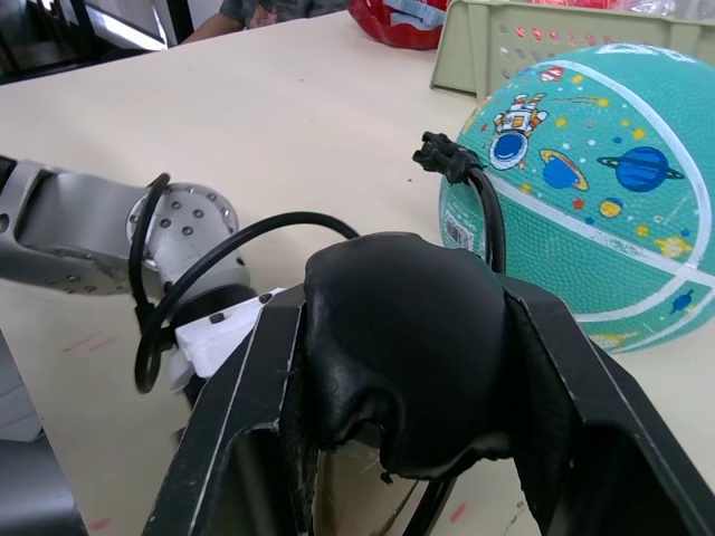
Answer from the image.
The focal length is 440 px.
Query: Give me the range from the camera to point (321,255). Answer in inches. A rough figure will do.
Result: Approximately 3 inches.
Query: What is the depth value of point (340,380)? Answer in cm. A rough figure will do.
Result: That's 6 centimeters.
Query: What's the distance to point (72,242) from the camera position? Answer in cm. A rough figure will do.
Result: Close to 21 centimeters.
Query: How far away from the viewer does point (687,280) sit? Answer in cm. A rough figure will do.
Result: About 18 centimeters.
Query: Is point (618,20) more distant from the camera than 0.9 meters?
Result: no
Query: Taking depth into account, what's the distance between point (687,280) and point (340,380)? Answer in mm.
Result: Around 189 millimeters.
